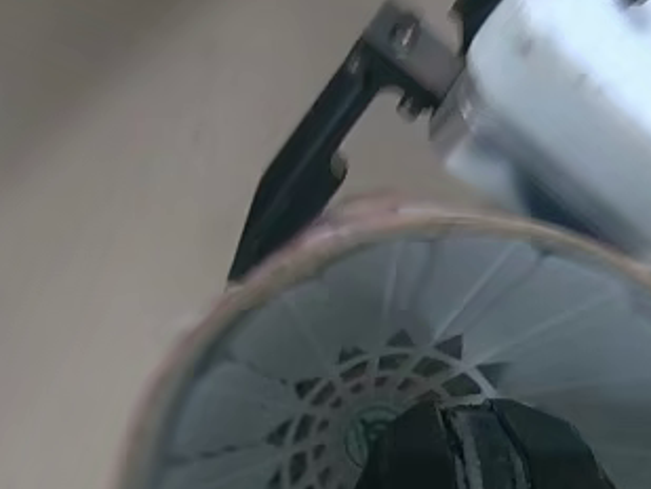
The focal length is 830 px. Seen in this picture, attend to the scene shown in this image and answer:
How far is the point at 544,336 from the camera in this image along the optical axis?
0.09 meters

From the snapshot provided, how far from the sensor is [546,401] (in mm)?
99

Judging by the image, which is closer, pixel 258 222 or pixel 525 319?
pixel 525 319

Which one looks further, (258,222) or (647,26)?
(258,222)

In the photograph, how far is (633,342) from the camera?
0.277ft

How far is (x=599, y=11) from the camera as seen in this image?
0.12m

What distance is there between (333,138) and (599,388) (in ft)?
0.34

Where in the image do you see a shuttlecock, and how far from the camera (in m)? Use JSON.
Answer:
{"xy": [302, 395], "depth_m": 0.098}

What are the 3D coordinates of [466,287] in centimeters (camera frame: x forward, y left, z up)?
(8.9, -1.5, -0.5)

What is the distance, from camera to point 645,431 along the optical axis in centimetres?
9.0

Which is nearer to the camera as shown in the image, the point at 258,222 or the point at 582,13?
the point at 582,13

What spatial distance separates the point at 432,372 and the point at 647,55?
5.4 centimetres

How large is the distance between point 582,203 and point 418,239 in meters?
0.05

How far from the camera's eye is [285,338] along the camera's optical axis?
9.0cm

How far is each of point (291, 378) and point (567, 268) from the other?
3.4 centimetres

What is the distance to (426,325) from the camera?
9.6cm

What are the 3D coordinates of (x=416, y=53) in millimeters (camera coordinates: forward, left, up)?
(169, -18, 37)

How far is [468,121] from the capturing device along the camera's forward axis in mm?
124
